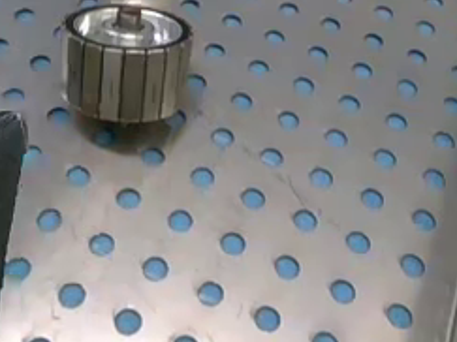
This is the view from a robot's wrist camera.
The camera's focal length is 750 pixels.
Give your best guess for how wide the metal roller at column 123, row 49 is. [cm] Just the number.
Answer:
3.2
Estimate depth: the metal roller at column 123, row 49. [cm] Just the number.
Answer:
18.7
